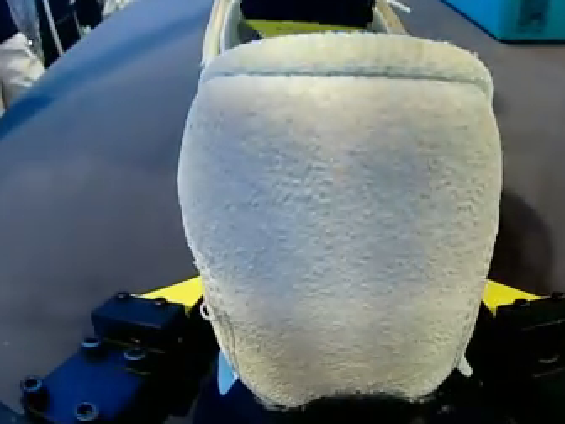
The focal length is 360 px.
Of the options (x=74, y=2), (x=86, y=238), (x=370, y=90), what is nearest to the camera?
(x=370, y=90)

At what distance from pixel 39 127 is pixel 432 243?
401 mm

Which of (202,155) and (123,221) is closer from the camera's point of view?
(202,155)

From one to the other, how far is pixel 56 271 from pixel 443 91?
214 millimetres

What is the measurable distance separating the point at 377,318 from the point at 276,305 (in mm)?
21

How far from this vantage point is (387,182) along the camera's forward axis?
0.201ft

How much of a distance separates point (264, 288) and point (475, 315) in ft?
0.166

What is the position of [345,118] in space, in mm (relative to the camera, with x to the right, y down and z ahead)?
(11, -16, 59)

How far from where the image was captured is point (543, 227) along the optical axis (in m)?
0.143

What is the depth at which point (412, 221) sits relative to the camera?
63mm

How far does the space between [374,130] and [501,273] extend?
0.120 meters

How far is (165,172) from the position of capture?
22.4 cm

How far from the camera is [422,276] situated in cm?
6.7

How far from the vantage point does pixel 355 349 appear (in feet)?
0.240

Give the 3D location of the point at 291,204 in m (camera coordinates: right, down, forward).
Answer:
(0.002, -0.001, 0.065)

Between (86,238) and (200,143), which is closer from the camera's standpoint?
(200,143)

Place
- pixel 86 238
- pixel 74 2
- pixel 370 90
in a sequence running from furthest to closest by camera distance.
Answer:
pixel 74 2, pixel 86 238, pixel 370 90

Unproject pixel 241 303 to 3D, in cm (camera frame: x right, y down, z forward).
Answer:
(-0.9, 2.0, 7.7)

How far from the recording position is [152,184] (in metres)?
0.218

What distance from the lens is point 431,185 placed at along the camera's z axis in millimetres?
61

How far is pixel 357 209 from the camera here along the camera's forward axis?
2.49 inches

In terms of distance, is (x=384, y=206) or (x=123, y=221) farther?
(x=123, y=221)

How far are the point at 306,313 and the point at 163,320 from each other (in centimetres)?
3.8
